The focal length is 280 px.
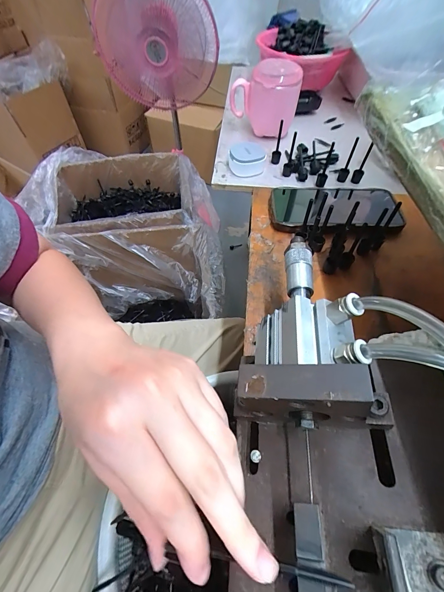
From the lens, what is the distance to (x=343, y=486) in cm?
17.5

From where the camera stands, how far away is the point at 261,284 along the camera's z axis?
1.028 feet

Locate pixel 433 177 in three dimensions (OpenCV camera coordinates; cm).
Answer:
(13.9, -7.8, 18.2)

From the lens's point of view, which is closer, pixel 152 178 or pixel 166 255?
pixel 166 255

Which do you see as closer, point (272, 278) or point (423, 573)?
point (423, 573)

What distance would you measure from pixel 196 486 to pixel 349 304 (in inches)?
5.09

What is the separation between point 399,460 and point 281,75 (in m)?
0.486

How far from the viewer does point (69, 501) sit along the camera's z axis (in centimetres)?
30.7

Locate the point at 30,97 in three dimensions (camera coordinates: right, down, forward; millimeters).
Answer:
(-983, -1020, 1422)

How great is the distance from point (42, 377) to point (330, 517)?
30.1 centimetres

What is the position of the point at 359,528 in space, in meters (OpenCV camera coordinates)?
(0.081, 0.136, 0.162)

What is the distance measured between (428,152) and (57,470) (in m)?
0.462

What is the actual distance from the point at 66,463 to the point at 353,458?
12.12 inches

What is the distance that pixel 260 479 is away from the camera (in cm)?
18.9

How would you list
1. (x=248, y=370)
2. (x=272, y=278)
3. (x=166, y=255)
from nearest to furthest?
(x=248, y=370)
(x=272, y=278)
(x=166, y=255)

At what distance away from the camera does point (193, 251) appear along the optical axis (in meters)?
0.751

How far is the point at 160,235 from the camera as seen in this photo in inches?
29.93

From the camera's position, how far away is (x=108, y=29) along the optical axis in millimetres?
776

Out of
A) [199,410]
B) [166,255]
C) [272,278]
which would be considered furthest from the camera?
[166,255]

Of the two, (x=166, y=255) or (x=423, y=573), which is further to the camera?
(x=166, y=255)

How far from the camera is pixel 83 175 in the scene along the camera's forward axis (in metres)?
0.968

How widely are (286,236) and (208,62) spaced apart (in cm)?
81.8

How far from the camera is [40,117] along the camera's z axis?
4.839 feet
